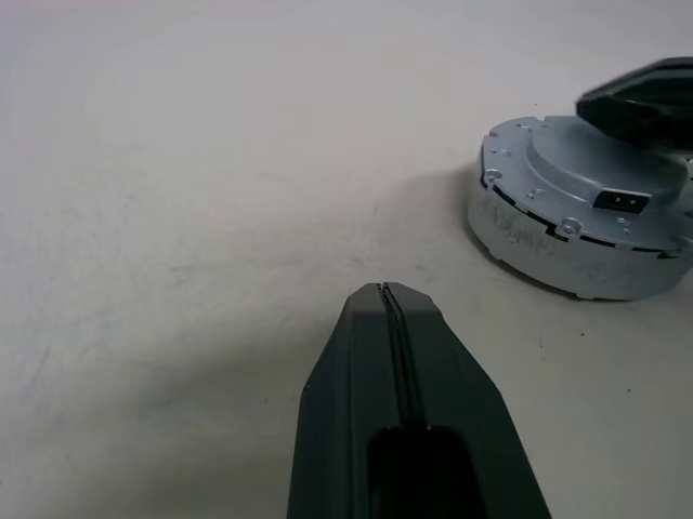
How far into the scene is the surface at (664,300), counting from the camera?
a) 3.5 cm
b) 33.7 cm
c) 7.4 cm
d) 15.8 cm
d) 15.8 cm
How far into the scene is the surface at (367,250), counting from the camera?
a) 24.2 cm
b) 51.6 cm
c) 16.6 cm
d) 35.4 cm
c) 16.6 cm
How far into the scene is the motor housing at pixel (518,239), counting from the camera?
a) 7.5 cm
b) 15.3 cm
b) 15.3 cm
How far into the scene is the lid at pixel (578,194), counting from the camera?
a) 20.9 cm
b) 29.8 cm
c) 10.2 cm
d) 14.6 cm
d) 14.6 cm
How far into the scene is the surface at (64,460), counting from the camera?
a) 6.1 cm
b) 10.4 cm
b) 10.4 cm
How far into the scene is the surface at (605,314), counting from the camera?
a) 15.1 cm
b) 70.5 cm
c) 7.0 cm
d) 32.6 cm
a) 15.1 cm
